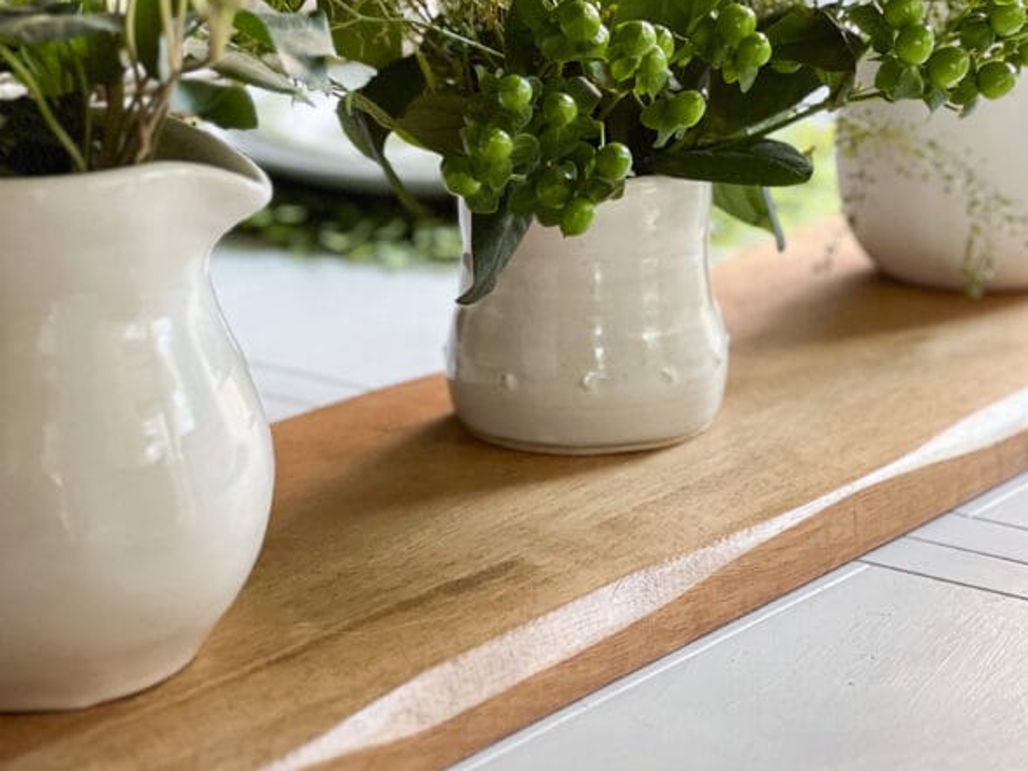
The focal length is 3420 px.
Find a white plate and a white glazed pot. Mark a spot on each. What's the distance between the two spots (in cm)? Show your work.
White plate: pixel (327, 149), depth ≈ 158.5 cm
White glazed pot: pixel (992, 170), depth ≈ 129.1 cm
Offset in the image plane ≈ 27.0 cm
Depth offset = 158.5 − 129.1 = 29.4 cm
Distance = √(offset in the image plane² + depth offset²) = √(27.0² + 29.4²) = 39.9 cm
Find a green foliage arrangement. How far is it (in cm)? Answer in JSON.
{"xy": [637, 2], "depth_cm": 111.0}
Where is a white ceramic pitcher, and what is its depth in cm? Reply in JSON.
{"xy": [597, 332], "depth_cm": 112.6}
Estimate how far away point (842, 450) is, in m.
1.143
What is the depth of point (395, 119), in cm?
110.6
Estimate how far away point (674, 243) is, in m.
1.133
